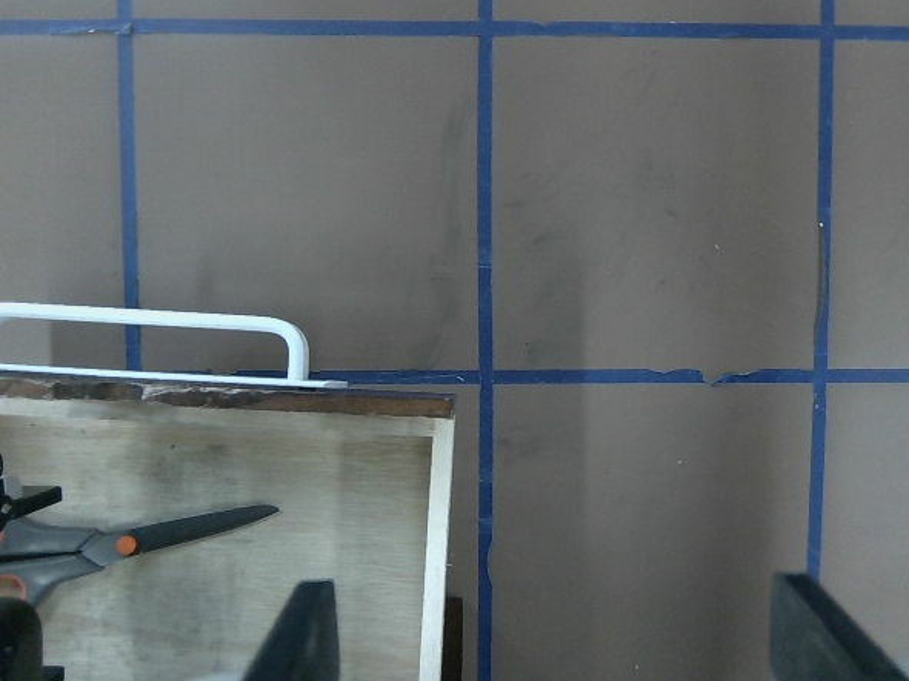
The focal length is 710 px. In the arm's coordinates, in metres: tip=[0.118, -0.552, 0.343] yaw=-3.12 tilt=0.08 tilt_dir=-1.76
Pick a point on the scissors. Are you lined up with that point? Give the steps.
Scissors: pixel (42, 557)
Where the gripper would land: (506, 406)
Offset right in the image ~ -0.245 m
Offset up in the image ~ -0.058 m
Image right, in the arm's axes = (cos(yaw), sin(yaw)) = (cos(-3.12), sin(-3.12)) = (-1.000, -0.022)
Image up, in the arm's axes = (-sin(yaw), cos(yaw)) = (0.022, -1.000)
Move = offset right * image right + offset up * image up = -0.245 * (-1.000, -0.022) + (-0.058) * (0.022, -1.000) = (0.244, 0.063) m
Goal = tip + move = (0.118, -0.552) + (0.244, 0.063) = (0.362, -0.489) m
Length of the move = sqrt(0.244**2 + 0.063**2) = 0.252 m
Lined up (within 0.02 m)? 0.252 >= 0.02, so no
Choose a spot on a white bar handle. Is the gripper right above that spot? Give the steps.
White bar handle: pixel (73, 314)
Where the gripper would land: (506, 406)
Offset right in the image ~ -0.218 m
Offset up in the image ~ 0.068 m
Image right, in the arm's axes = (cos(yaw), sin(yaw)) = (cos(-3.12), sin(-3.12)) = (-1.000, -0.022)
Image up, in the arm's axes = (-sin(yaw), cos(yaw)) = (0.022, -1.000)
Move = offset right * image right + offset up * image up = -0.218 * (-1.000, -0.022) + 0.068 * (0.022, -1.000) = (0.219, -0.063) m
Goal = tip + move = (0.118, -0.552) + (0.219, -0.063) = (0.337, -0.615) m
Length of the move = sqrt(0.219**2 + (-0.063)**2) = 0.228 m
Lined up (within 0.02 m)? 0.228 >= 0.02, so no
